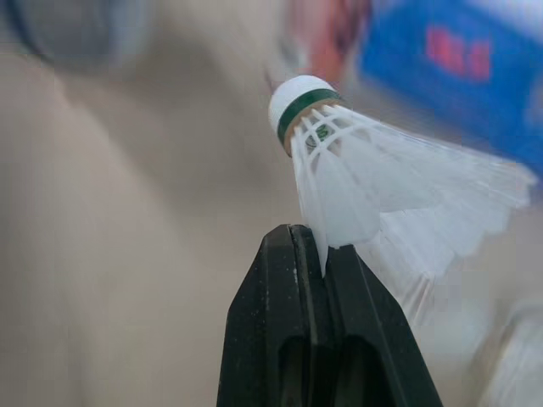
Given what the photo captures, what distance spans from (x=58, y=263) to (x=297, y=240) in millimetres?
129

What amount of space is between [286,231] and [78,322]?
11.4cm

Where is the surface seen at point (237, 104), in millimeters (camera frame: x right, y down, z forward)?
(-26, -74, 245)

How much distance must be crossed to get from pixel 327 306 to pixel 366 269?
0.01m

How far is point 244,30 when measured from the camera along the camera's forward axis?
299 mm

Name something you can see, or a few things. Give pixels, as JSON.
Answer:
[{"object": "shuttlecock", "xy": [365, 170]}]

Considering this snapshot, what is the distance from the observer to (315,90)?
10.3 cm

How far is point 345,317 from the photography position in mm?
58

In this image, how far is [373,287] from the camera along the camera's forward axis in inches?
2.51

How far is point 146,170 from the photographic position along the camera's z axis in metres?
0.19

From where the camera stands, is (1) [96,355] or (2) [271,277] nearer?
(2) [271,277]

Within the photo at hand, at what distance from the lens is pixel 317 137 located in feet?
0.31

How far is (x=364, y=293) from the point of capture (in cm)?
6.2

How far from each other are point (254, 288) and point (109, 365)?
10.4 cm

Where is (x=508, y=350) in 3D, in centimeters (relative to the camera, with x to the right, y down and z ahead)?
(13.7, 8.5, 19.0)

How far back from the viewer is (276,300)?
60 millimetres

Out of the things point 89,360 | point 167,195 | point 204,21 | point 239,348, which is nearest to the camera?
point 239,348

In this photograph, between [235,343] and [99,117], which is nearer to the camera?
[235,343]
